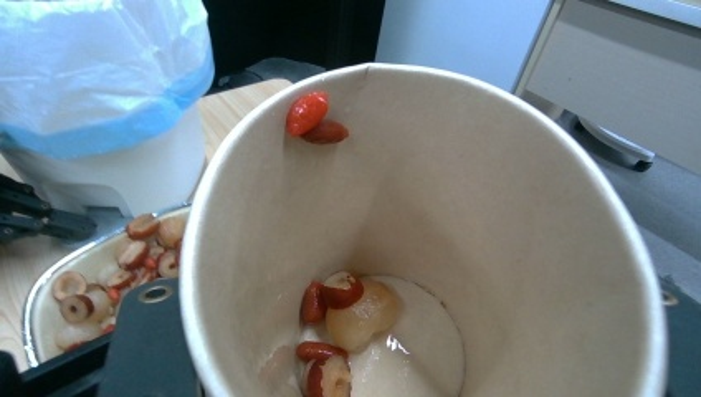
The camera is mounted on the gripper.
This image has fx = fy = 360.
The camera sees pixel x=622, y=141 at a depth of 160.9 cm.
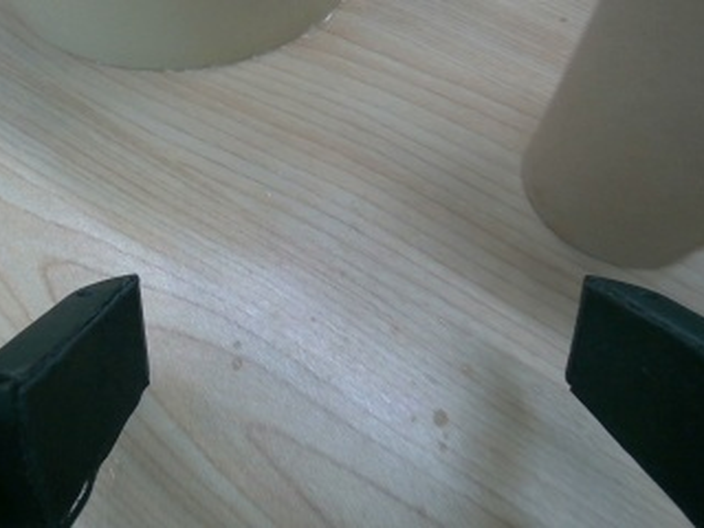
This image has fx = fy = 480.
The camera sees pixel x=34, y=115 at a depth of 13.9 cm.
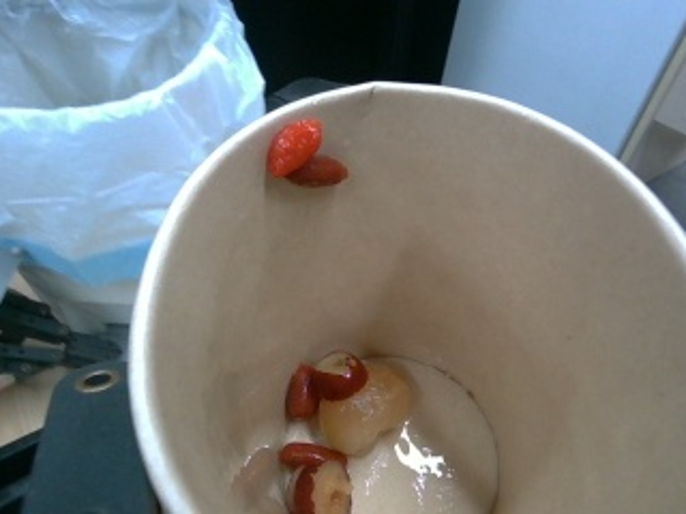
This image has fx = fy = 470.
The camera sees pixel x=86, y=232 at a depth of 27.3 cm.
